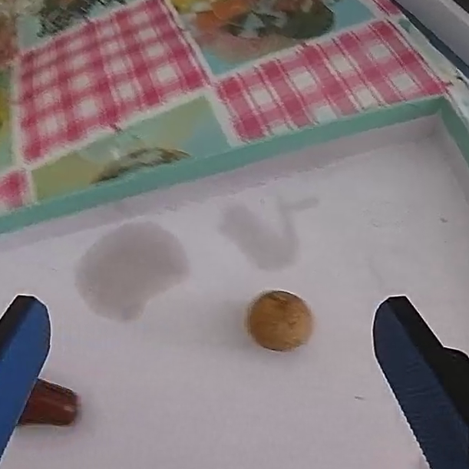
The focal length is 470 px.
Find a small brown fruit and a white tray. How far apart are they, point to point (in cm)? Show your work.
Small brown fruit: pixel (280, 321), depth: about 17.8 cm
White tray: pixel (464, 140), depth: about 20.2 cm
Offset in the image plane: about 12.0 cm
Depth offset = 20.2 - 17.8 = 2.4 cm
Distance = sqrt(offset in the image plane^2 + depth offset^2) = sqrt(12.0^2 + 2.4^2) = 12.2 cm
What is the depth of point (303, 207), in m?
0.225
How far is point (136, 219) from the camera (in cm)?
23.9
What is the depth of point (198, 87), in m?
0.271
